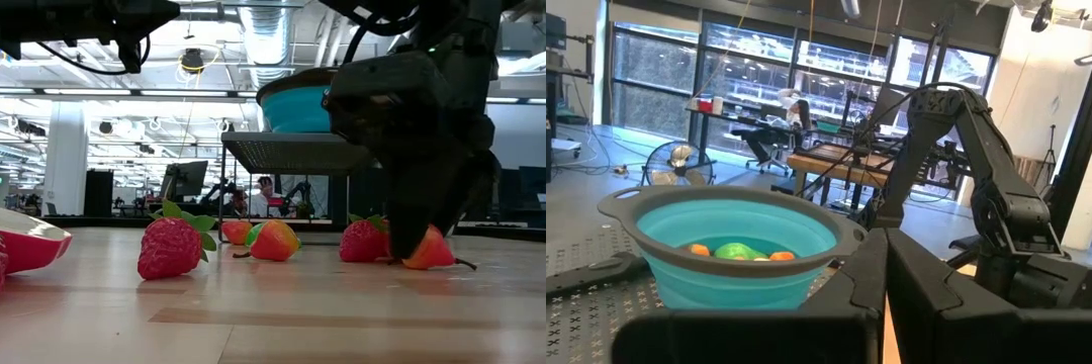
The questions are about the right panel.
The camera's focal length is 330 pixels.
The lateral shift required before the jaws line up with the round blue plastic bowl at (726, 287) is 4 in left.
Compared with the fingertips, the perforated grey metal stand at (584, 294) sits off to the side by 10 in left.
Looking down the gripper's axis, the fingertips are behind the perforated grey metal stand at (584, 294) by 5 in.
Projected onto the approach axis, the distance from the fingertips to the round blue plastic bowl at (726, 287) comes to 4 in.
